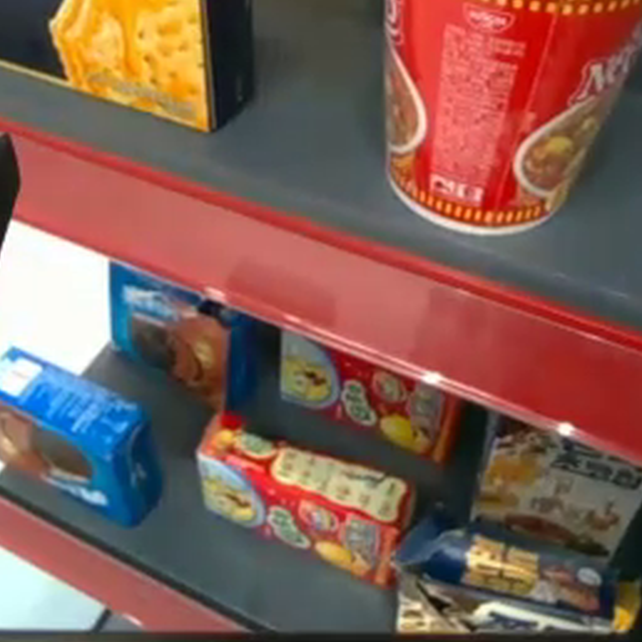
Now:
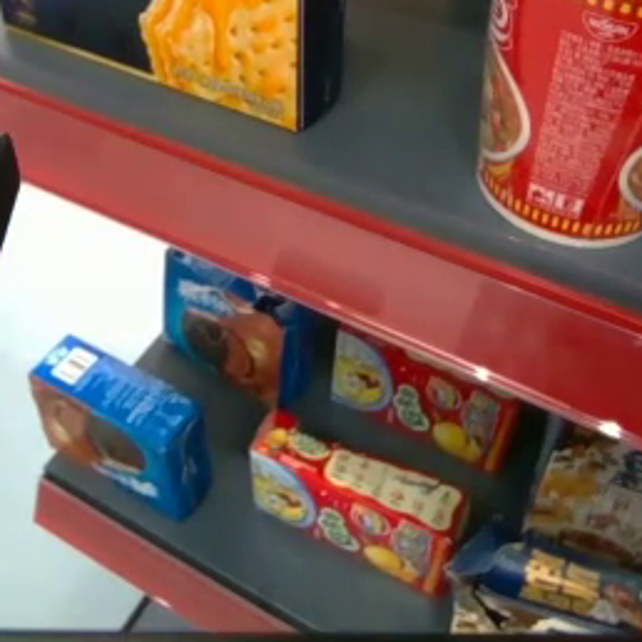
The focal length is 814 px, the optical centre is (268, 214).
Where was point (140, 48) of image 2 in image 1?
[53, 54]
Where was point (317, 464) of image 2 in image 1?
[263, 463]
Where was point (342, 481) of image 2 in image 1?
[289, 479]
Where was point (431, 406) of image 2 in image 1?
[378, 400]
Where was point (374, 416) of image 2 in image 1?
[323, 413]
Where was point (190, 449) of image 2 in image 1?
[137, 455]
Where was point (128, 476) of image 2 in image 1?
[76, 485]
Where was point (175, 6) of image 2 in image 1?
[83, 11]
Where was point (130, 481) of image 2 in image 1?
[79, 490]
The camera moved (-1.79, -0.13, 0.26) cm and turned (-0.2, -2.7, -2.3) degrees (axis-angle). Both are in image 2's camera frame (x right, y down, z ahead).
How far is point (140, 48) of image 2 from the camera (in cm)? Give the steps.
In image 1: (53, 54)
Lens distortion: small
With the camera's turn undone = (53, 54) rotated by (0.2, 2.7, 2.3) degrees = (100, 45)
Shift in x = 100 - 140 = -40 px
Pixels from centre = 100 - 268 = -168 px
Depth = (focal length · move right - pixels from centre · move ahead) / shift = (814 · (-1.79) - (-168) · 0.26) / (-40) = (-1457.06 - (-43.68)) / (-40) = -1413.38 / (-40) = 35.3 cm
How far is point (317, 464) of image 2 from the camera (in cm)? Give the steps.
In image 1: (263, 463)
Lens distortion: small
With the camera's turn undone = (263, 463) rotated by (0.2, 2.7, 2.3) degrees = (291, 460)
Shift in x = 291 - 317 = -26 px
Pixels from centre = 291 - 268 = 23 px
Depth = (focal length · move right - pixels from centre · move ahead) / shift = (814 · (-1.79) - 23 · 0.26) / (-26) = (-1457.06 - 5.98) / (-26) = -1463.04 / (-26) = 56.3 cm
